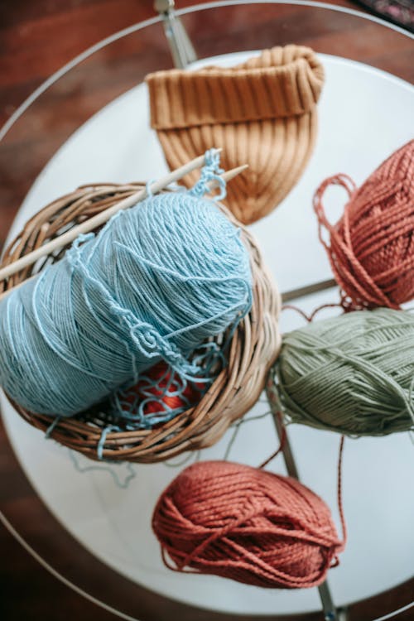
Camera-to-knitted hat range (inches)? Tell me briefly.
44 in, roughly.
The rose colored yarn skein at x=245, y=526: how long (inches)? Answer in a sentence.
I'd guess 7 in.
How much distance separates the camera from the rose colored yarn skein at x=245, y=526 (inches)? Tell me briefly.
Close to 38 in.
